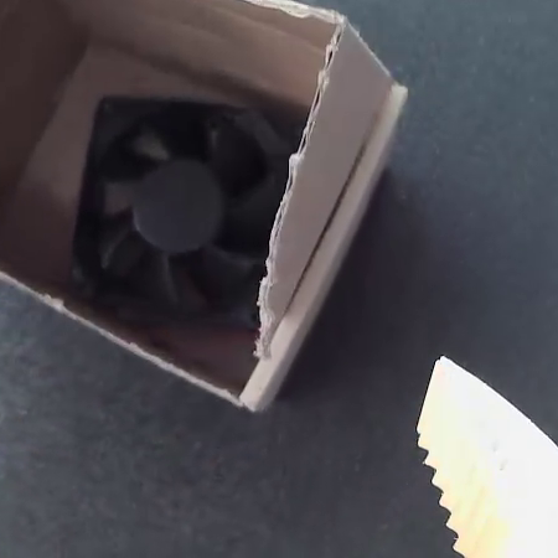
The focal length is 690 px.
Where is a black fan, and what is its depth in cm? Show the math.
Position in the image: (185, 186)
Edges: (157, 320), (201, 103)
Size in the image = sqrt((201 - 157)^2 + (320 - 103)^2) = 221 px
Physical size ≈ 9.6 cm
Depth = focal length * physical size / size in the image = 690 * 9.6 / 221 = 30.0 cm
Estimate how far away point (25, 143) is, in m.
0.338
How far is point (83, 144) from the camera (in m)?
0.342
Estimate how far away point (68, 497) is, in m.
0.320
